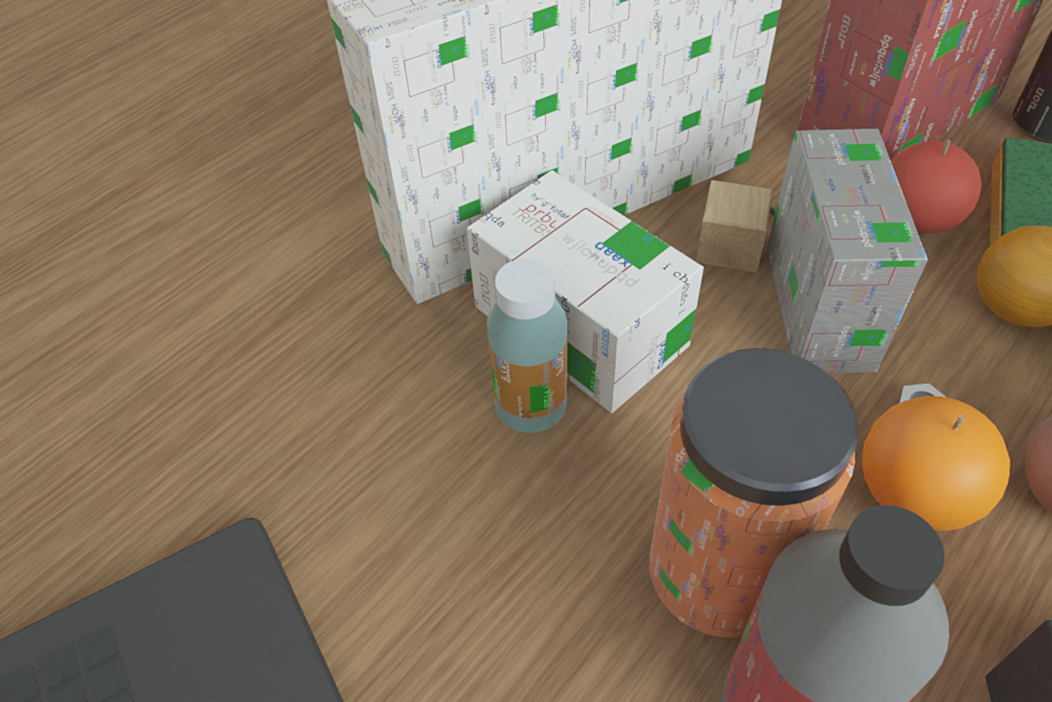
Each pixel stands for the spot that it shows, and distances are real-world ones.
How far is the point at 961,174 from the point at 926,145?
0.030m

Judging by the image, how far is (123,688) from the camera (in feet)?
1.400

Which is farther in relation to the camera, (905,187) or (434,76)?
(905,187)

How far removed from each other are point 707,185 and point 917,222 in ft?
0.475

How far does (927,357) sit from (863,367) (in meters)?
0.045

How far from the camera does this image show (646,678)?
0.435 metres

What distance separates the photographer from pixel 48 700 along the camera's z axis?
1.396 feet

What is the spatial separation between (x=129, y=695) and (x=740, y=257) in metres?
0.430

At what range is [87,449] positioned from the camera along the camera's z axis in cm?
52.8

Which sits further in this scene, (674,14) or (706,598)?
(674,14)

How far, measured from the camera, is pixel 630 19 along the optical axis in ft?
1.685

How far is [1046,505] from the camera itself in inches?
18.19

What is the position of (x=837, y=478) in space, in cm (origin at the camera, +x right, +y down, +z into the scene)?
(11.8, 4.8, 34.2)

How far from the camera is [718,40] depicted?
1.845ft

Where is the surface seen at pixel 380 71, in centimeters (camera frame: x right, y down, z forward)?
(-7.3, -14.1, 45.3)

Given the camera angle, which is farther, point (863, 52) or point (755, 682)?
point (863, 52)

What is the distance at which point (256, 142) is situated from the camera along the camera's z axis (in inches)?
27.57
